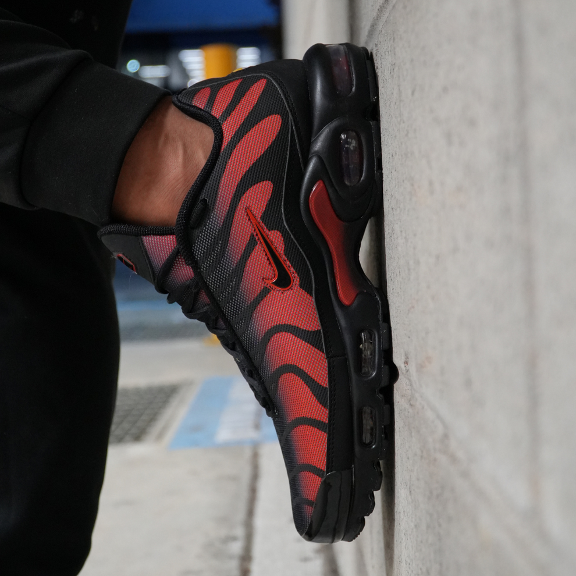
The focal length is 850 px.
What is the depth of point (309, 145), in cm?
50.5
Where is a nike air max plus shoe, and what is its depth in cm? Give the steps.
Pixel: (291, 267)
Edge pixels: (260, 65), (330, 540)
Span in pixels = √((330 − 260)² + (540 − 65)²) = 480 px
Real span ≈ 28.7 cm
Depth = focal length × real span ÷ span in pixels = 850 × 28.7 ÷ 480 = 50.8 cm
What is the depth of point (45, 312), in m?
0.599
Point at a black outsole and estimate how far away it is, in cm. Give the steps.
Pixel: (366, 306)
Edge pixels: (345, 44), (356, 536)
Span in pixels = √((356 − 345)² + (536 − 44)²) = 492 px
Real span ≈ 29.1 cm
Depth = focal length × real span ÷ span in pixels = 850 × 29.1 ÷ 492 = 50.3 cm
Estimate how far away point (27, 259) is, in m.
0.593
